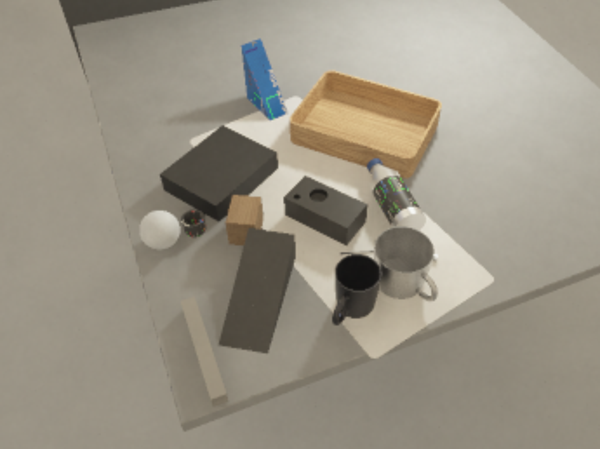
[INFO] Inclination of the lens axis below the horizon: 49 deg
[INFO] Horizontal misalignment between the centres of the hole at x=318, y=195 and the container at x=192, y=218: 22.4 cm
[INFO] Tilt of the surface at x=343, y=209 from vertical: 90 deg
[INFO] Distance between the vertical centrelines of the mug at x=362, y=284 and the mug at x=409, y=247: 9.0 cm
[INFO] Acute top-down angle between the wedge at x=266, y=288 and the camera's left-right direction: 77 deg
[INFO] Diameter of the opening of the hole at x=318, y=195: 3.3 cm
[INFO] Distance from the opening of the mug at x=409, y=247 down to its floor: 7.5 cm
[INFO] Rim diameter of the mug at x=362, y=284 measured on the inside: 6.9 cm
